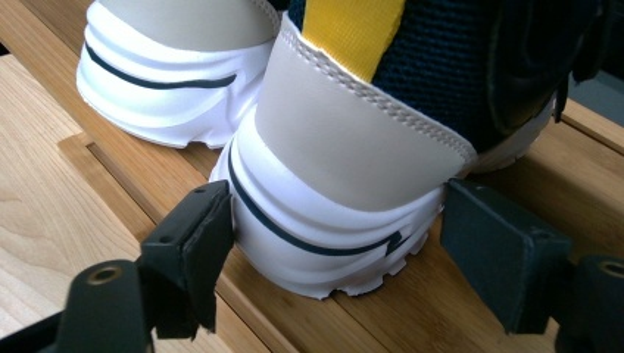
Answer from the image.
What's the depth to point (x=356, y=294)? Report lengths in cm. 11.4 cm
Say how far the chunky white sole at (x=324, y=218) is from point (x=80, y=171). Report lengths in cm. 32.9 cm
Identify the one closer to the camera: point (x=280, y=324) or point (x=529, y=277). point (x=529, y=277)
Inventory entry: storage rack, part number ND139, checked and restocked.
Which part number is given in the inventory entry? The part number given is ND139.
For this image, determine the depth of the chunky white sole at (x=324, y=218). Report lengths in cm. 9.9 cm
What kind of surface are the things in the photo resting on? They are resting on a brown wooden surface made of slats or boards.
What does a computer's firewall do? A firewall monitors network traffic and blocks connections that its rules do not allow.
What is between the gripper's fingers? The heel of a shoe is between the gripper's two black fingers.
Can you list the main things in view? A pair of shoes, a wooden surface, black gripper fingers
